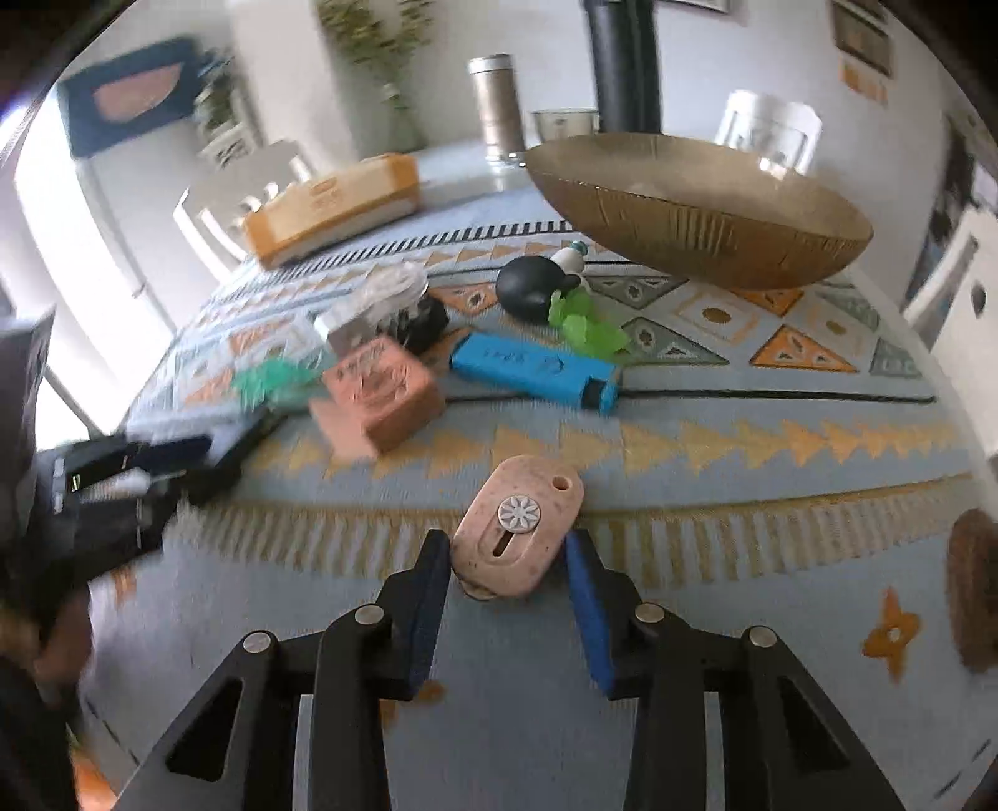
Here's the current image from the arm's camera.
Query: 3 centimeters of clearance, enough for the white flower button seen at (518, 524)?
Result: Yes.
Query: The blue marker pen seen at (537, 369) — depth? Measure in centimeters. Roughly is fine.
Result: 17 centimeters.
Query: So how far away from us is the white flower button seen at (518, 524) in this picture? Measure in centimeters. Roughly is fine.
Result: 12 centimeters.
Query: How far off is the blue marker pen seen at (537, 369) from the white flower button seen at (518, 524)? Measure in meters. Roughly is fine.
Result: 0.08 meters.
